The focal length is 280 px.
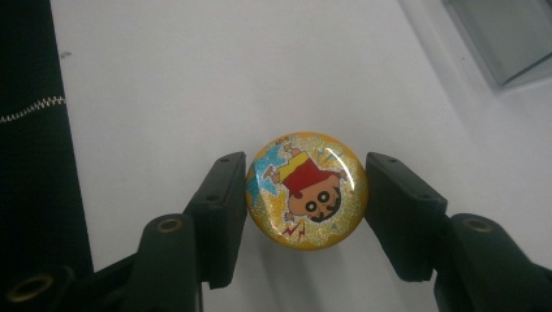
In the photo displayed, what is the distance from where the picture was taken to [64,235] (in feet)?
0.402

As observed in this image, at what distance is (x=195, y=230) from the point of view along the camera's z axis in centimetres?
6.7

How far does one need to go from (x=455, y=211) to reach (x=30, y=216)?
0.635 ft

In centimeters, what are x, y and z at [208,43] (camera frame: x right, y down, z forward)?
(-3.5, -6.0, 15.0)

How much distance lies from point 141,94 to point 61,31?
57 mm

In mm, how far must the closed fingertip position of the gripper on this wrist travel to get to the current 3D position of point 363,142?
46

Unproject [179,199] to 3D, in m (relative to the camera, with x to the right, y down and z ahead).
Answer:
(-0.044, 0.020, 0.127)

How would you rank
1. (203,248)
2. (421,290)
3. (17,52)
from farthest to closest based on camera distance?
1. (17,52)
2. (421,290)
3. (203,248)

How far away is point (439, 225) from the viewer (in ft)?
0.221

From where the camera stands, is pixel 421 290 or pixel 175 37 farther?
pixel 175 37

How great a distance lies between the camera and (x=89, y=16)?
0.492 feet

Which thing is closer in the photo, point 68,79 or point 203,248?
point 203,248

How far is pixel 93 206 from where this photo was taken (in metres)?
0.125

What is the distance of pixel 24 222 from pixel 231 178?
109mm

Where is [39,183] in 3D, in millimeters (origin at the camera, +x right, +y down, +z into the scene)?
(-108, 13, 128)

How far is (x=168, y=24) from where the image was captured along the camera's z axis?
0.498ft

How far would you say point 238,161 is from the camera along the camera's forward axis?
92 millimetres

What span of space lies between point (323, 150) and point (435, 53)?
0.116 m

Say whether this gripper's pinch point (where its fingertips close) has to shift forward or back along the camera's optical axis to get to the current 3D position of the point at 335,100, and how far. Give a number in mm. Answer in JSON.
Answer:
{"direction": "forward", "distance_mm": 33}

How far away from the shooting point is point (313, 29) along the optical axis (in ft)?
0.513

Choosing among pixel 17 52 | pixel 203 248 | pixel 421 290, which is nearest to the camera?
pixel 203 248

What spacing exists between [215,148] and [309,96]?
0.054 m

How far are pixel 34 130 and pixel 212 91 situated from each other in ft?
0.286

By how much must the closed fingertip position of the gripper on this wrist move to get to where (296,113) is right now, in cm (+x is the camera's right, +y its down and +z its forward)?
(0.1, -2.8, 3.0)

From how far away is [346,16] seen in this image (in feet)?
0.526

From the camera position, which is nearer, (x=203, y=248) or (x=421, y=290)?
(x=203, y=248)

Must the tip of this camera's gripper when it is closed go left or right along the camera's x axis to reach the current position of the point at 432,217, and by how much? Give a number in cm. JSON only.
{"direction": "right", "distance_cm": 2.9}
